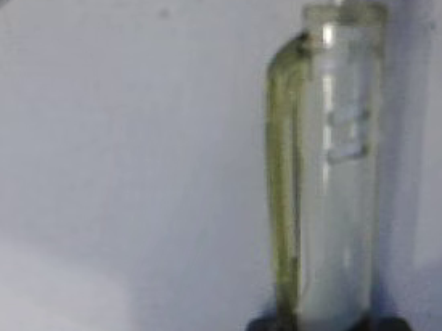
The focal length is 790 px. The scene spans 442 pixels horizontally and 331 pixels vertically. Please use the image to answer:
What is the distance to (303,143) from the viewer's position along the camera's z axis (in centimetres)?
10.6

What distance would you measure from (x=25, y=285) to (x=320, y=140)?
0.054 meters

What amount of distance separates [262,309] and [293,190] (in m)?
0.024

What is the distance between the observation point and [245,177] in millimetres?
117

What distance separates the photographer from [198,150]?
118mm

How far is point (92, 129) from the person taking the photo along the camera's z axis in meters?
0.120

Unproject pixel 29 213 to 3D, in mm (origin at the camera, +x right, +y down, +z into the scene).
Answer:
(-29, 7, 125)

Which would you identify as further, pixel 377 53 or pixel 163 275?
pixel 163 275

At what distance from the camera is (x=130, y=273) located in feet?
0.411

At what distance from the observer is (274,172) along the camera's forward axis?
11.2 centimetres

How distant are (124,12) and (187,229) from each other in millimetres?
33

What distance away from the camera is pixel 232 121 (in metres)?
0.115

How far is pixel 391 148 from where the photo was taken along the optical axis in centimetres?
11.3

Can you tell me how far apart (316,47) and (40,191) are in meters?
0.049

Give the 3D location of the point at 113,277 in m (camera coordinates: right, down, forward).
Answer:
(-0.016, 0.017, 0.126)

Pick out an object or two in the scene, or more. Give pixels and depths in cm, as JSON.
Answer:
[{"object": "yellow-green pen", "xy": [336, 288], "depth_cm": 10.9}]
